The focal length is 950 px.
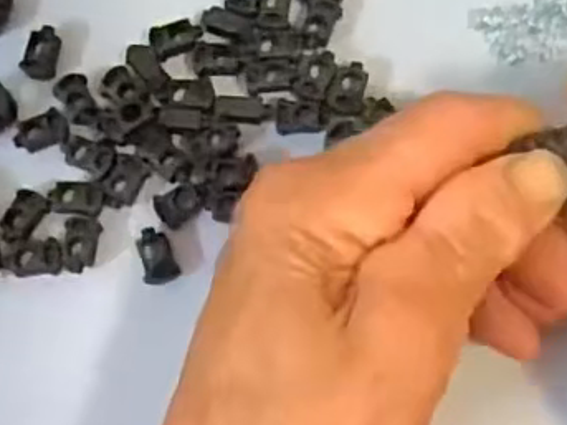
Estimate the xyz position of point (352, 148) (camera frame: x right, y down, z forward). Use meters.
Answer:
(0.016, -0.015, 0.212)

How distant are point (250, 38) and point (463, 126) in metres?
0.084

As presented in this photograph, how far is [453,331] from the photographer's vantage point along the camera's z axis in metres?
0.196

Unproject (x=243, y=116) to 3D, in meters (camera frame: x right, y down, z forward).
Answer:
(-0.011, -0.028, 0.270)

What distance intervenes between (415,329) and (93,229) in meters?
0.110

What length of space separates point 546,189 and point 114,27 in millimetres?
139

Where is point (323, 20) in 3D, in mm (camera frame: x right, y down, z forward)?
(12, -56, 275)

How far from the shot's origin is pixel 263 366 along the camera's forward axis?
0.621 ft

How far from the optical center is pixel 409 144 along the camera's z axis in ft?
0.692

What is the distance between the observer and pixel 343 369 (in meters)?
0.188

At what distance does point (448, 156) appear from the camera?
0.702ft

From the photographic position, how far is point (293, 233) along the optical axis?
198mm

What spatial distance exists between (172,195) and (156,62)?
4.1cm

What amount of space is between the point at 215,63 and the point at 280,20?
23 millimetres

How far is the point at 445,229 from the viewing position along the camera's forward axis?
0.203 meters

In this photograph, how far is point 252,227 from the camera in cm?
20.3

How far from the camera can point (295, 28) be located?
27.5 cm
